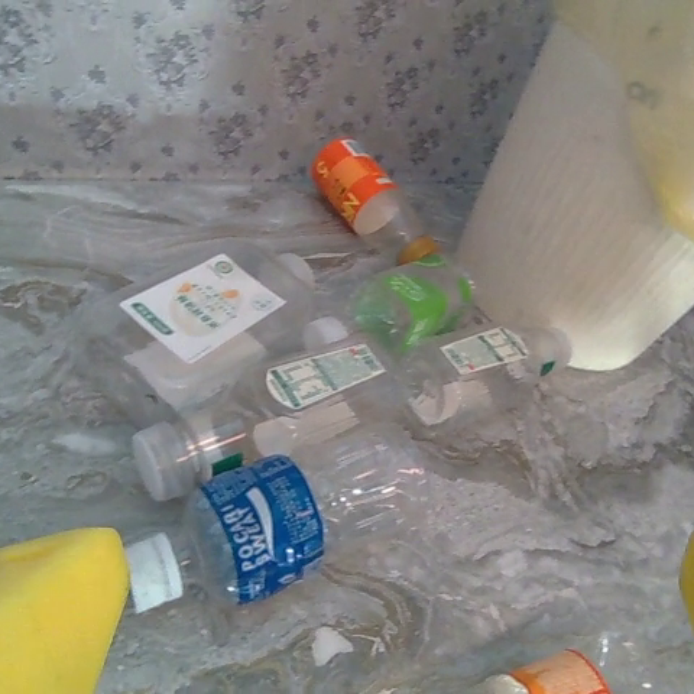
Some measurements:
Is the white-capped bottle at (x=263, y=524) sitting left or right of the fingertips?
The answer is left.

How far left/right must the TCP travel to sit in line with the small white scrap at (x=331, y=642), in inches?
Maybe 1.4 in left.

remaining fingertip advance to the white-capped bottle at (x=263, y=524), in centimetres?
Approx. 13.5 cm.

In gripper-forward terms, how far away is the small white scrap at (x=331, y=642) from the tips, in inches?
Estimated 5.3 in.

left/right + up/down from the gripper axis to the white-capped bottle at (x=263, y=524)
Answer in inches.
The gripper should go 2.5 in left and 4.7 in down.

